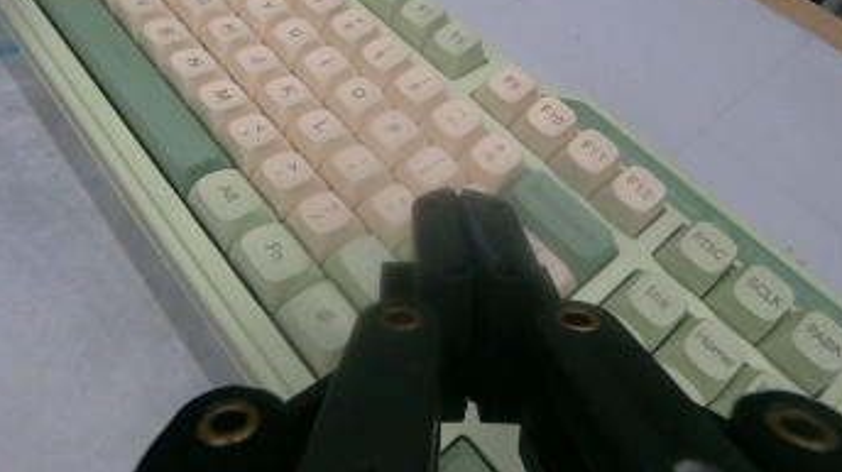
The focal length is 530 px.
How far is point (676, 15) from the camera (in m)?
0.313
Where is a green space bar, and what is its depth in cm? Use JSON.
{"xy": [184, 152], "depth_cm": 15.8}
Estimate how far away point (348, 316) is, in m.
0.137
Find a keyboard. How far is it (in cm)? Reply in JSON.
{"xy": [282, 94], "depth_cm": 17.7}
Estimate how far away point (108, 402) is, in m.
0.142
